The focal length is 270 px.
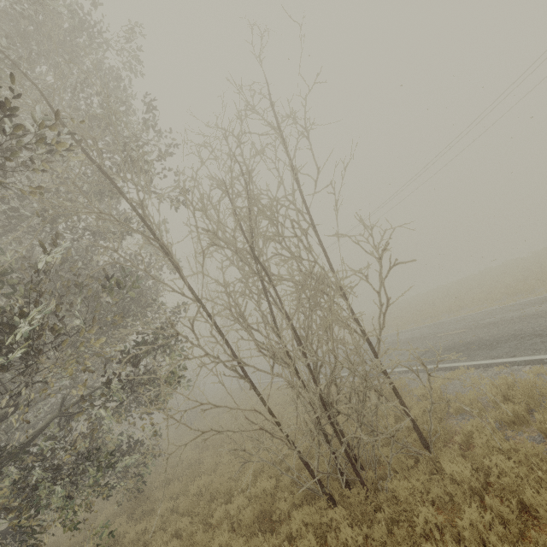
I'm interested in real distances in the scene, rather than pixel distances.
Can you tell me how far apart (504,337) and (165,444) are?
19865mm

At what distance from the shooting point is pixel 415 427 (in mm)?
5957

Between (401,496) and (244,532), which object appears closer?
(401,496)

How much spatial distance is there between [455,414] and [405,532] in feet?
13.1

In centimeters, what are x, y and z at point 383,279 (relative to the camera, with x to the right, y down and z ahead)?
(252, 13, 628)

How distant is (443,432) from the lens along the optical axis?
6.01 metres

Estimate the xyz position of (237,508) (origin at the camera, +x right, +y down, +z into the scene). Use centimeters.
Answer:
(-95, 612, 713)

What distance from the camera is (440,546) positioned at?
3.93 metres

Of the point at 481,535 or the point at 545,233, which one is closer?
the point at 481,535

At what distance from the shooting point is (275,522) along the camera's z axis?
642 cm

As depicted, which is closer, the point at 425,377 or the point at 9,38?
the point at 9,38

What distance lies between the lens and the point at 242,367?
19.6ft

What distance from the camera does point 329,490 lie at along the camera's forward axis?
5852mm

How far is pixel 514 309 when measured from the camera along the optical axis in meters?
12.5

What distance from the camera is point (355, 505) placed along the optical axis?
210 inches

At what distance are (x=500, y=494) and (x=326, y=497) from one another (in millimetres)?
3103

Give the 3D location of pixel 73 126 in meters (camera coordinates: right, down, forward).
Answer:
(-4.34, -3.19, 5.95)

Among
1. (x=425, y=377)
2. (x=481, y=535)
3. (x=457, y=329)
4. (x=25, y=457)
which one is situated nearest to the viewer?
(x=481, y=535)

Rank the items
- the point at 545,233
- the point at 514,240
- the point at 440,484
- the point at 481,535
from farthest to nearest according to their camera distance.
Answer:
the point at 514,240 → the point at 545,233 → the point at 440,484 → the point at 481,535

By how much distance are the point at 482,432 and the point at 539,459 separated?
1199 millimetres

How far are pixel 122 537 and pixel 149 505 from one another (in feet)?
3.46
